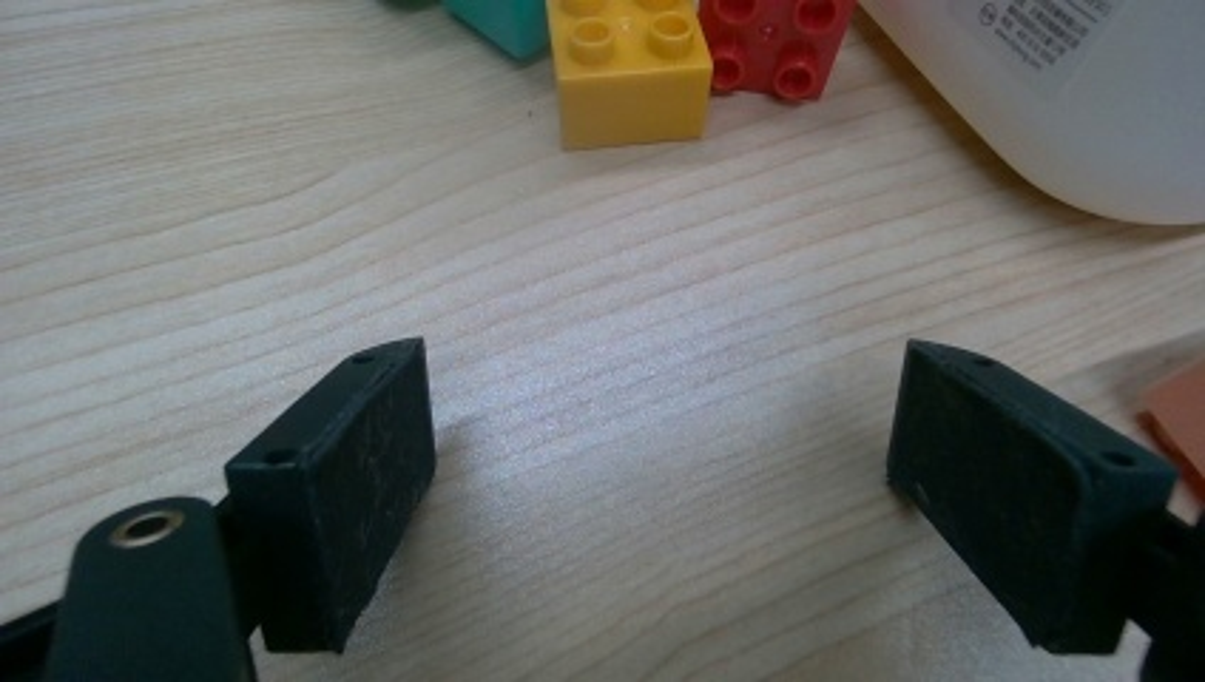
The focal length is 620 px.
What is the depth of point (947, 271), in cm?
12.2
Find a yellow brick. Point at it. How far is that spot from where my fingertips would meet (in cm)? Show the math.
Where the fingertips would meet: at (655, 382), depth ≈ 11.4 cm
Yellow brick: at (629, 46), depth ≈ 12.5 cm
Ahead = object depth − fingertip depth = 12.5 − 11.4 = 1.1 cm
Right of the fingertips ≈ -0.4 cm
Down from the fingertips ≈ -6.7 cm
Straight-line distance = √(ahead² + right² + down²) = √(1.1² + (-0.4)² + (-6.7)²) = 6.8 cm
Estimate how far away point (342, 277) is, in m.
0.12
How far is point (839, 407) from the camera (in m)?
0.11
